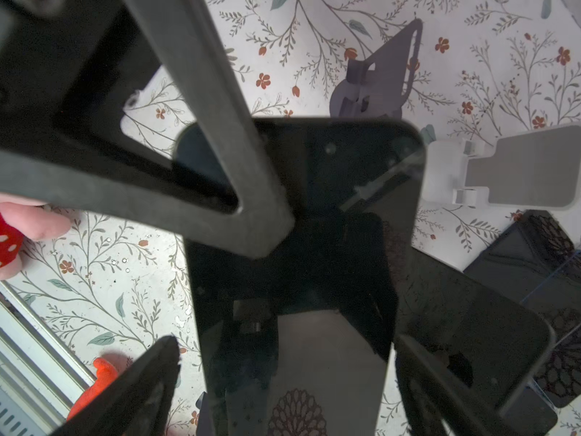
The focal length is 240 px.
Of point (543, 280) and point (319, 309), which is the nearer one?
point (319, 309)

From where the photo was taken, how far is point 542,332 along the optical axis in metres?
0.134

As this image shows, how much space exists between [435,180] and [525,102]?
142mm

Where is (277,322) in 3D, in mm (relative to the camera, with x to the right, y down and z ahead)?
(-4, 33, 83)

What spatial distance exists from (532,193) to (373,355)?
0.224m

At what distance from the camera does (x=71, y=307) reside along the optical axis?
0.295m

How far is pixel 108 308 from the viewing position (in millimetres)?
296

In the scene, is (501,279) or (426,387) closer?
(426,387)

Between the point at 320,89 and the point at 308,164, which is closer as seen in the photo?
the point at 308,164

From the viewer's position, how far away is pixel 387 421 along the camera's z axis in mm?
323

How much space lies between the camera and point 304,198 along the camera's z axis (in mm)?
70

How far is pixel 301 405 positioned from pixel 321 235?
0.222ft

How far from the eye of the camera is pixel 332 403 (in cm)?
9.8

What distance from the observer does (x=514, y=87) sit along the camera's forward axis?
28.9cm

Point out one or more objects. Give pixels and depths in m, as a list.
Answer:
- phone (337, 170): 0.068 m

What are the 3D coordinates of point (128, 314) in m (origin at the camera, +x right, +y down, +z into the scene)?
(-0.199, 0.110, 0.298)

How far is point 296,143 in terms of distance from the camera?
6.4 centimetres

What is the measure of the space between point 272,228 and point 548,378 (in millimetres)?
458
